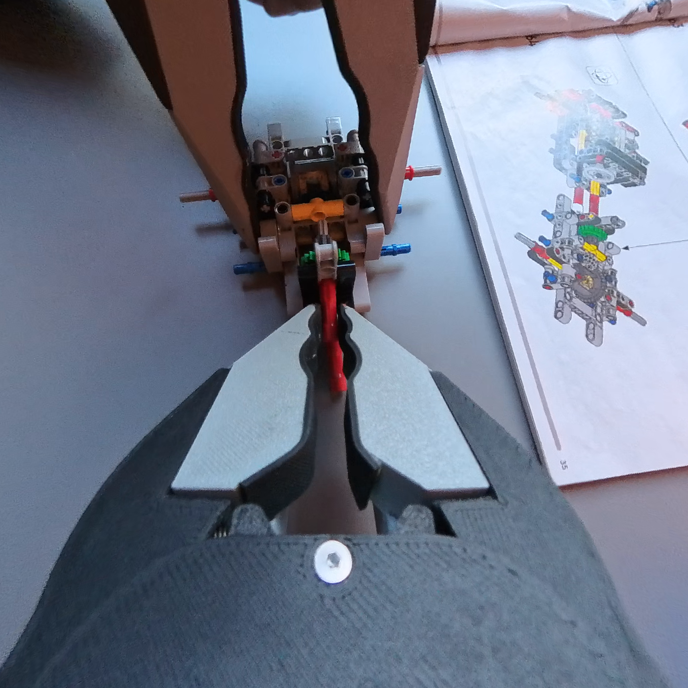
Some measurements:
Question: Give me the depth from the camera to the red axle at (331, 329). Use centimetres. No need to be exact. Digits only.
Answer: 14

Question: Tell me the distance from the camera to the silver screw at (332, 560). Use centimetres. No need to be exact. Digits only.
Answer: 5

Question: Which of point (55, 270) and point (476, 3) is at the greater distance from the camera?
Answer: point (476, 3)

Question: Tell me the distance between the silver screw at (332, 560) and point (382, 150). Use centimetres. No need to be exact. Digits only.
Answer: 13

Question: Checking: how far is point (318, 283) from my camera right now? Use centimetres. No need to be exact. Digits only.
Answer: 14

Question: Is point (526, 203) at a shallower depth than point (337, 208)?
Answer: no

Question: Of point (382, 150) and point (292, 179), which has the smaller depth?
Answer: point (382, 150)

